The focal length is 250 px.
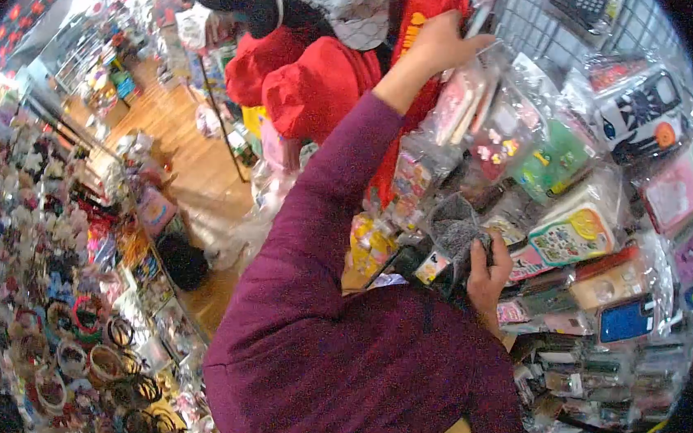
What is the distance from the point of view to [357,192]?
0.962 ft

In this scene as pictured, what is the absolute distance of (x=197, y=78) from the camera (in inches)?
45.13

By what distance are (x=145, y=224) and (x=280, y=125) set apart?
1613mm

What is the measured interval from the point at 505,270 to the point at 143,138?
298.5 cm

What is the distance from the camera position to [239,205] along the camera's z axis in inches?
77.97

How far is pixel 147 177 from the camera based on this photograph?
1789 millimetres

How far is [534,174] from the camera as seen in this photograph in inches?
12.25

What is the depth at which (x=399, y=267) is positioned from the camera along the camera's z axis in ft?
3.536

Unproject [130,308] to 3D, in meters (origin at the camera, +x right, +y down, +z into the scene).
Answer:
(-1.422, 0.610, 1.117)

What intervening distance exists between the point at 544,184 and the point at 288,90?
50.3 cm

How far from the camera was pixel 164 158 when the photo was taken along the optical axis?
2.090 meters

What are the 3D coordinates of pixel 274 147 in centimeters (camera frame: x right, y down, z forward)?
(-30.6, -29.7, 101.6)

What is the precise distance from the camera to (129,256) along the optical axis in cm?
122.6

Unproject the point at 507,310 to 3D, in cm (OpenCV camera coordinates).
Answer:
(49.4, 28.0, 61.2)

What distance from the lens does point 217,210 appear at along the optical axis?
6.373 feet
